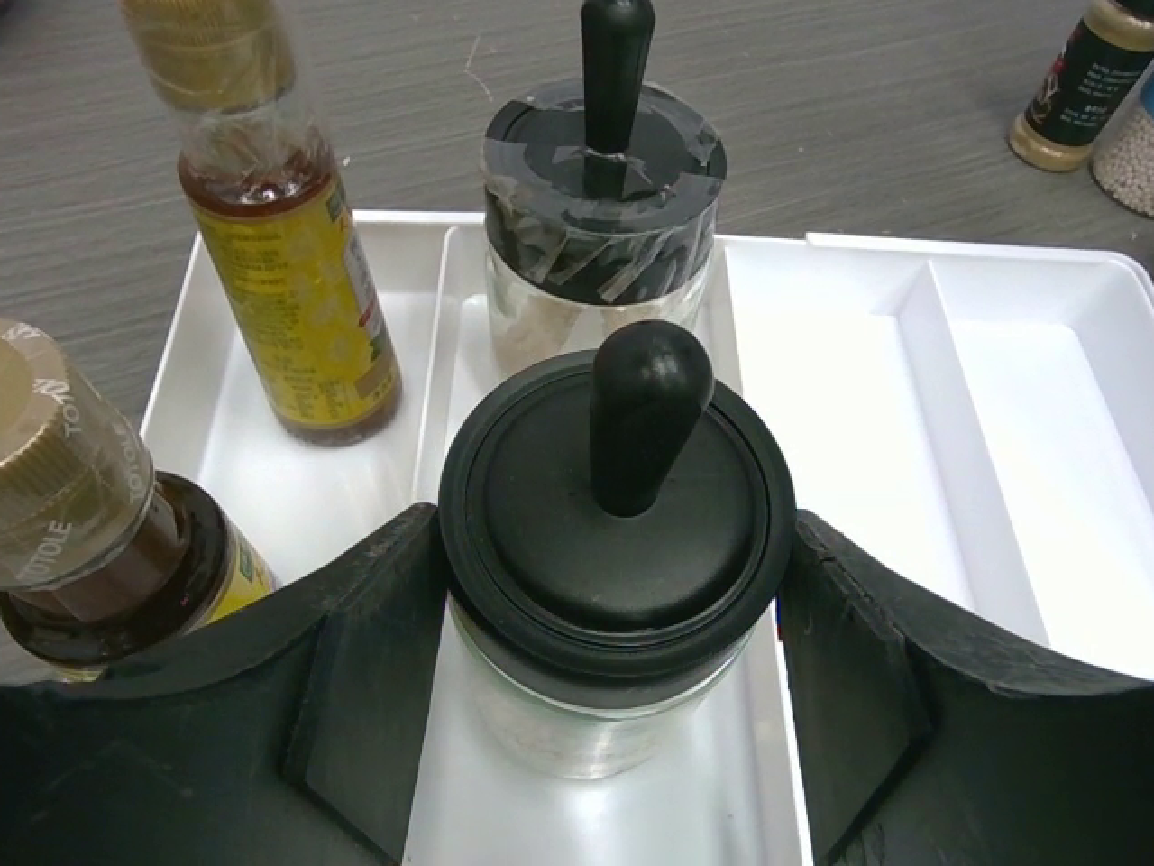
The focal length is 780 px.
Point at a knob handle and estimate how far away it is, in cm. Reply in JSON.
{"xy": [651, 368], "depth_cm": 9.8}
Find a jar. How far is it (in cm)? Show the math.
Location: (619, 513)
Edge pixels: (455, 621), (788, 478)
Size in the image = √((788 - 455)² + (621 - 478)²) = 362 px
Real size ≈ 6.1 cm
Depth = focal length × real size / size in the image = 780 × 6.1 / 362 = 13.1 cm
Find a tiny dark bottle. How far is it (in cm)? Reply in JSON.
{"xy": [8, 477], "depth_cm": 9.3}
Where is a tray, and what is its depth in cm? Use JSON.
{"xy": [963, 377], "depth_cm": 27.2}
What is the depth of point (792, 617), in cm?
12.8
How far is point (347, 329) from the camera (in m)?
0.226
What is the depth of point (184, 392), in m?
0.249
